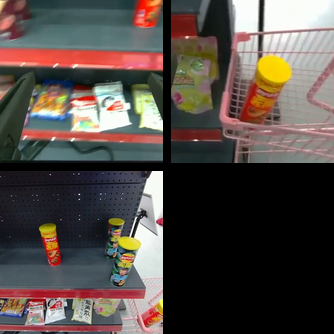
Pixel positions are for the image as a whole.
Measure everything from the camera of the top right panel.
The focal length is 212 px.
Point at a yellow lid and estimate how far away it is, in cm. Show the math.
Position in the image: (274, 69)
Edges: (257, 63), (290, 76)
Span in the image = sqrt((290 - 257)^2 + (76 - 63)^2) = 35 px
True span: about 6.7 cm
Distance = focal length * true span / span in the image = 212 * 6.7 / 35 = 40.6 cm
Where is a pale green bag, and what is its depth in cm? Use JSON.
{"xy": [190, 75], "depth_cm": 60.8}
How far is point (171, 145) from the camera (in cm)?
103.0
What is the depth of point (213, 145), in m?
1.016
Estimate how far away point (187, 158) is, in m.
0.992
